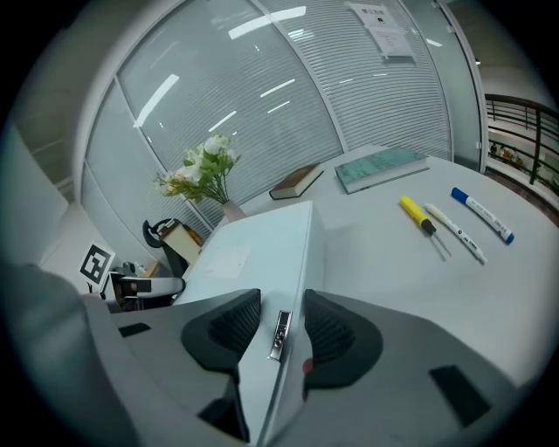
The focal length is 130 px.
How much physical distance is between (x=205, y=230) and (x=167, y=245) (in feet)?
1.40

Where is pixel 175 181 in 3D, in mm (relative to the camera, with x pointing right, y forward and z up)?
(-300, 302, 123)

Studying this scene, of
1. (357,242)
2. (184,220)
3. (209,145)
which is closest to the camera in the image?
(357,242)

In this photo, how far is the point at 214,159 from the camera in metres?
0.29

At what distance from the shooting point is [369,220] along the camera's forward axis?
0.23m

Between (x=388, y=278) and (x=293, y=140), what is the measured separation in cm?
78.9

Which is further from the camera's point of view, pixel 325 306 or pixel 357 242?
pixel 357 242

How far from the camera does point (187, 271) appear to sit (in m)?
0.48

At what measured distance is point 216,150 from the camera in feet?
0.87

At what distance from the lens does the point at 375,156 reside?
35.8cm

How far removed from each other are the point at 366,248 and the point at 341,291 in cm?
8.3

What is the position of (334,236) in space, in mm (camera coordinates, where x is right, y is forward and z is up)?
(105, 251, -22)

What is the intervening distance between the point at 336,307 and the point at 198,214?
110.5 centimetres

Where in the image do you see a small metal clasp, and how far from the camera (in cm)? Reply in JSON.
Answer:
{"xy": [280, 333], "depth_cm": 8.7}

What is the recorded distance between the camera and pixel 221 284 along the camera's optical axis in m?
0.15

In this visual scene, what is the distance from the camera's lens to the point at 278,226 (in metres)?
0.16

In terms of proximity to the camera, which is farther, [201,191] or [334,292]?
[201,191]

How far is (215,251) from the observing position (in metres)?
0.20
